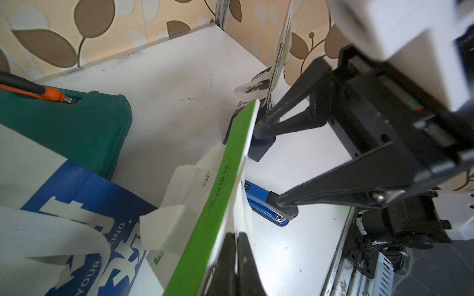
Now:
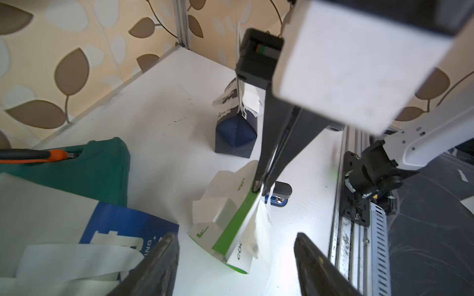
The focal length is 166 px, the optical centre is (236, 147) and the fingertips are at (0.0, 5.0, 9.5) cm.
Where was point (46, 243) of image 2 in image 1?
out of view
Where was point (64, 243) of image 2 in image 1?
[4, 205]
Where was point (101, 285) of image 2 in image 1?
[39, 266]
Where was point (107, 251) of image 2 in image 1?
[58, 226]
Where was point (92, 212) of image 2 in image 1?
[54, 172]
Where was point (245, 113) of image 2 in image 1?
[269, 109]
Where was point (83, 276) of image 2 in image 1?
[14, 253]
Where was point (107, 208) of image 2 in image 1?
[76, 172]
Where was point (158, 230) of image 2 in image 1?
[136, 214]
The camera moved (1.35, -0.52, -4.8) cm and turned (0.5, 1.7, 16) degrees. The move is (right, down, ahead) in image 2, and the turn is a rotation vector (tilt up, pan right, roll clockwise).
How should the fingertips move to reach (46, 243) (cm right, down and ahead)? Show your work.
In image 1: out of view, so can't triangulate
Depth ≈ 13.9 cm
Right of the camera ≈ -16.0 cm
Down from the camera ≈ 7.5 cm
Offset = (right, down, depth) - fingertips = (-16.0, 7.5, 13.9) - (0.0, 5.0, 9.5) = (-16.0, 2.5, 4.4) cm
Is that point where the fingertips would close? no
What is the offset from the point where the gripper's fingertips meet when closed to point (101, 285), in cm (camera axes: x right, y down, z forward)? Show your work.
In image 1: (39, 266)
Lens distortion: small, but non-square pixels can throw off triangulation
Depth ≈ 17.3 cm
Right of the camera ≈ -14.2 cm
Down from the camera ≈ 13.5 cm
Offset = (right, down, depth) - fingertips = (-14.2, 13.5, 17.3) - (0.0, 5.0, 9.5) = (-14.2, 8.5, 7.8) cm
Is that point where the fingertips would close? no
